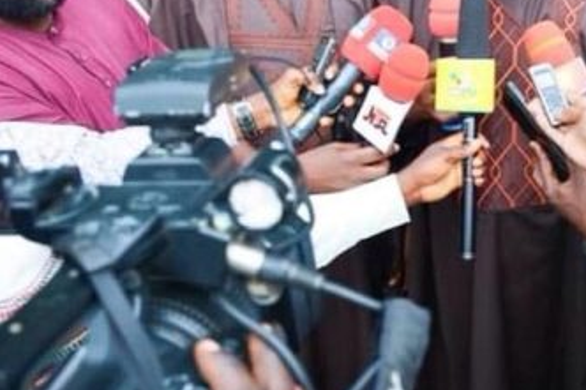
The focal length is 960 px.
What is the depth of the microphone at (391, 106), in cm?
207.0
